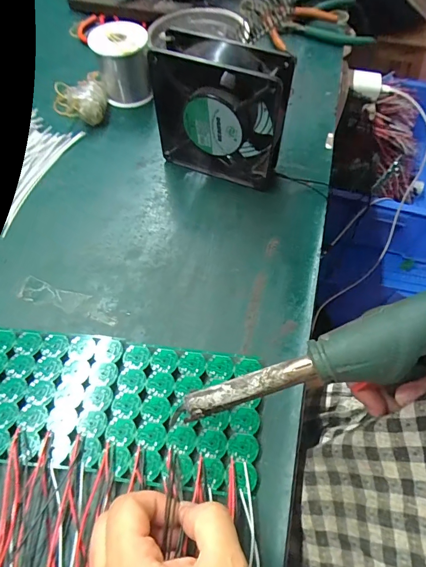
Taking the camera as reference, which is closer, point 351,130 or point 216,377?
point 216,377

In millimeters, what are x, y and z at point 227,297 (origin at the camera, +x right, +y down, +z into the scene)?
(13, 12, 323)

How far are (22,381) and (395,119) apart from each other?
1.13m

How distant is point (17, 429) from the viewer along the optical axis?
26.0 cm

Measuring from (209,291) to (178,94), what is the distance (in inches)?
7.26

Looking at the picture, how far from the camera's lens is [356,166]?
89.7 centimetres

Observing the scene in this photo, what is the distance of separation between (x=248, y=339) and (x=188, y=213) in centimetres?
15.0

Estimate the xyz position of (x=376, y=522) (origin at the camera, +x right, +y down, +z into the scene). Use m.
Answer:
(0.103, 0.151, 0.230)

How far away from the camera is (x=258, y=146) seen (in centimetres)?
37.9

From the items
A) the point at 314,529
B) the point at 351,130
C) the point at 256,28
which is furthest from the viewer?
the point at 351,130

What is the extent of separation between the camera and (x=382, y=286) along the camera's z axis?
90.8 centimetres

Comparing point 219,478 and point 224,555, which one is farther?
point 219,478

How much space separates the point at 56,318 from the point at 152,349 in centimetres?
9.0

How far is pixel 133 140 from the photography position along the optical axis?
42.9cm

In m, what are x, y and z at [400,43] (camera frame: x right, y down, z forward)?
(0.559, -0.718, 1.092)

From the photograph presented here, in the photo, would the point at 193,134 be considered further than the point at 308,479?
Yes

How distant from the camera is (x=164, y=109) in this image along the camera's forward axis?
355 mm

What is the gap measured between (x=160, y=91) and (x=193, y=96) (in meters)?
0.04

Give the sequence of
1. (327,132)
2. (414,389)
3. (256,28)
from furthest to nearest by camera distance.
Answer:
(256,28), (327,132), (414,389)

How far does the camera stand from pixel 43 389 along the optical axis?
0.27 metres

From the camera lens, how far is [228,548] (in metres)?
0.19

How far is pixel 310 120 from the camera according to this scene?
442 mm

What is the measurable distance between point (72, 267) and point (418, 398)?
29.1cm
